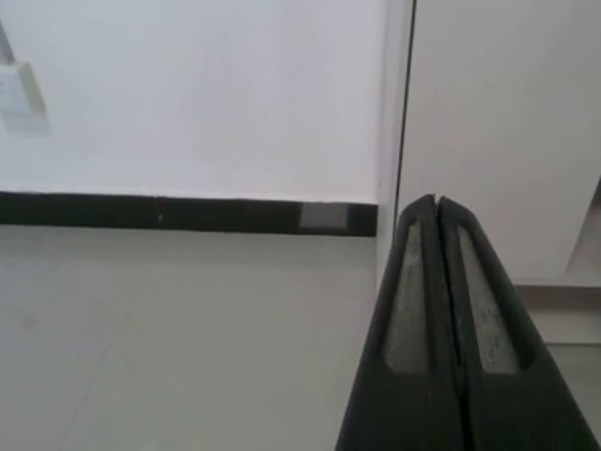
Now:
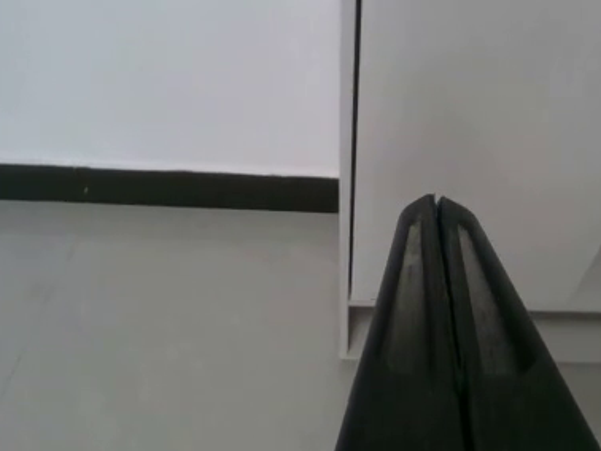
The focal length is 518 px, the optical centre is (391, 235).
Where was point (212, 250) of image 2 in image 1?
[268, 262]
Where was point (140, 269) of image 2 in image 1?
[210, 277]
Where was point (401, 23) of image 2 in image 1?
[448, 51]
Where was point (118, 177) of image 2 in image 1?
[192, 205]
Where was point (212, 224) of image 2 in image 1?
[267, 244]
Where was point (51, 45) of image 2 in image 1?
[160, 97]
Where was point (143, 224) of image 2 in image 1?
[210, 244]
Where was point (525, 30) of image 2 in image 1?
[524, 56]
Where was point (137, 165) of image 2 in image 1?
[209, 195]
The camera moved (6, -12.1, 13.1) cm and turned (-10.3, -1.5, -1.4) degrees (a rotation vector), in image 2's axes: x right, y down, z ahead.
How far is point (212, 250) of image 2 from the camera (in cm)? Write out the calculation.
Match in image 1: (268, 262)
Lens distortion: small
Without the rotation = (268, 262) rotated by (10.3, 1.5, 1.4) degrees = (282, 166)
Shift in y = 166 − 250 = -84 px
Pixels from centre = 166 − 235 = -69 px
Depth = (focal length × move down − pixels from centre × move ahead) ÷ shift = (518 × (-12.1) − (-69) × 13.1) ÷ (-84) = (-6267.8 − (-903.9)) ÷ (-84) = -5363.9 ÷ (-84) = 63.9 cm
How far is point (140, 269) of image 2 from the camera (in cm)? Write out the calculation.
Match in image 1: (210, 277)
Lens distortion: small
Without the rotation = (210, 277) rotated by (10.3, 1.5, 1.4) degrees = (225, 179)
Shift in y = 179 − 269 = -90 px
Pixels from centre = 179 − 235 = -56 px
Depth = (focal length × move down − pixels from centre × move ahead) ÷ shift = (518 × (-12.1) − (-56) × 13.1) ÷ (-90) = (-6267.8 − (-733.6)) ÷ (-90) = -5534.2 ÷ (-90) = 61.5 cm
